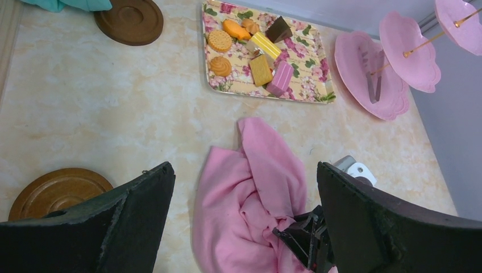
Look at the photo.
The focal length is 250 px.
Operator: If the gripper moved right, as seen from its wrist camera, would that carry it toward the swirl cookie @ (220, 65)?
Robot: no
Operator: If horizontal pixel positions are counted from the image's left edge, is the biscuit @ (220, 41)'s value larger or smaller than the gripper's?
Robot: smaller
